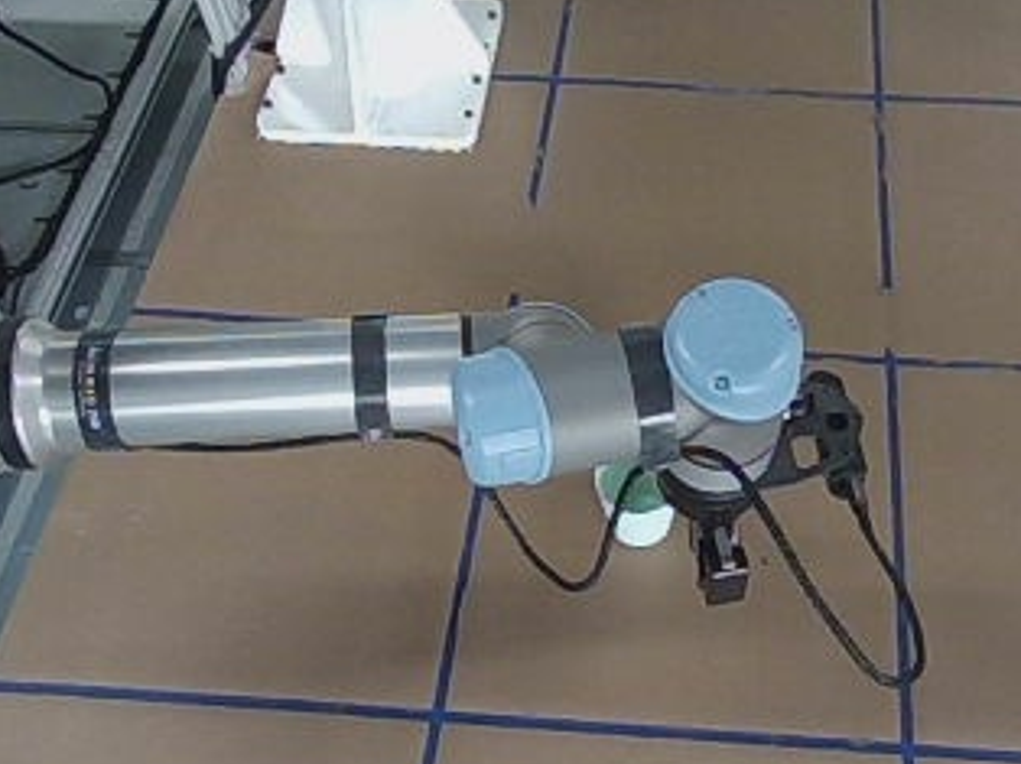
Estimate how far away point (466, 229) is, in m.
1.344
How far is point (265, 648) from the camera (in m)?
1.058
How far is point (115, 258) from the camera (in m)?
2.400
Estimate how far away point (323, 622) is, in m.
1.071
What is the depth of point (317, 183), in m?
1.381
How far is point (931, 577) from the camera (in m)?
1.098
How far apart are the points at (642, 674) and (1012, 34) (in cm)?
97.1
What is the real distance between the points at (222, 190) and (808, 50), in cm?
72.8
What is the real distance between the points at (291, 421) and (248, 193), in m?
0.703
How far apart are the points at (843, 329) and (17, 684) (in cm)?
84.0
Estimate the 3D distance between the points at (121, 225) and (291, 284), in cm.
135.2
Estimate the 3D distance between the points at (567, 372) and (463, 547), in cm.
51.1
